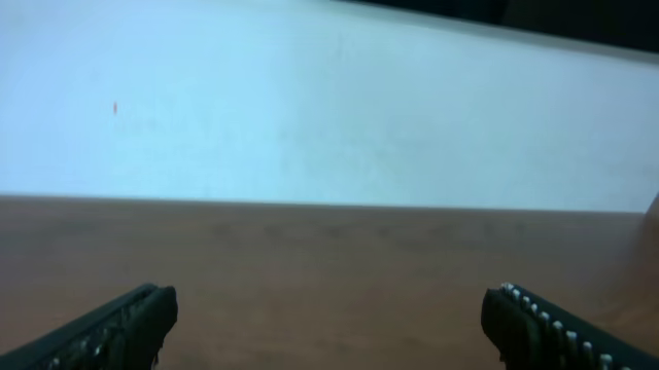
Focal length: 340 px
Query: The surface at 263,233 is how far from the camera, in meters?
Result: 0.556 m
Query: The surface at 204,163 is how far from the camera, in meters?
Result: 0.598 m
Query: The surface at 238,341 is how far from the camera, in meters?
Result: 0.361 m
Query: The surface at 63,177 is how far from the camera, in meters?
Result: 0.564 m
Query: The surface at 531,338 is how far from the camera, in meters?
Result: 0.078 m
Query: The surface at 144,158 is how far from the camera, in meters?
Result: 0.576 m
